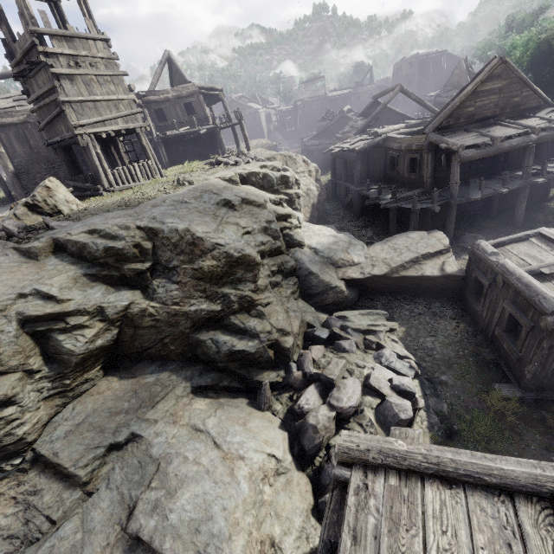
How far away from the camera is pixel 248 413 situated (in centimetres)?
837

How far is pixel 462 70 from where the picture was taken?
3594 centimetres

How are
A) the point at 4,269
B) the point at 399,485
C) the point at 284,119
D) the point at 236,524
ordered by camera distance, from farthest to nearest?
the point at 284,119 > the point at 4,269 > the point at 236,524 > the point at 399,485

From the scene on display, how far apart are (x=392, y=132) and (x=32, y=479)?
24.7 meters

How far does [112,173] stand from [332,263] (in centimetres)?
1203

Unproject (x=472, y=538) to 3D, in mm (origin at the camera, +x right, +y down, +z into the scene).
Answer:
(1963, 2633, 2785)

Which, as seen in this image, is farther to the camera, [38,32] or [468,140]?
[468,140]

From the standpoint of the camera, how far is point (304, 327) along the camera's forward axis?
35.8 ft

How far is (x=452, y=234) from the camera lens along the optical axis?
52.7 ft

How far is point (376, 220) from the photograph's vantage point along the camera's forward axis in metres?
20.6

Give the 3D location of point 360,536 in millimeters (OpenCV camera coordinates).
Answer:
(928, 2879, 3076)

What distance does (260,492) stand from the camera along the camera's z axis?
6.37 m

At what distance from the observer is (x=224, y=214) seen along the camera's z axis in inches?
416

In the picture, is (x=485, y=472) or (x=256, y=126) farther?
(x=256, y=126)

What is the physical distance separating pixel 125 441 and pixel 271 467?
12.8ft

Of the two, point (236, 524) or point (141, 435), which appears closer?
point (236, 524)

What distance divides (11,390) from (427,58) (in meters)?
68.0

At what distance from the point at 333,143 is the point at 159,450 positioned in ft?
96.7

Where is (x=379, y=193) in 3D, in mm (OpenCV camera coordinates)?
(6747, -5494, 18219)

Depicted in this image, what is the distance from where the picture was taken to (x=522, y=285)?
8.27m

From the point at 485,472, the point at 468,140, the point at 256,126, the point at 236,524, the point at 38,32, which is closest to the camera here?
the point at 485,472

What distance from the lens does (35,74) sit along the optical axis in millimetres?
12461

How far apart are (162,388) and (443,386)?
8.97m
